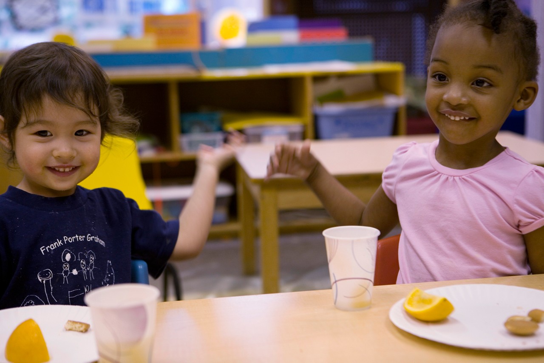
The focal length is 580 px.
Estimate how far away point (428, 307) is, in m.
0.71
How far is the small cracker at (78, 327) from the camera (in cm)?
71.7
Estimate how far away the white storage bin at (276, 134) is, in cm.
334.6
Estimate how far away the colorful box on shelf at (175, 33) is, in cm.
377.3
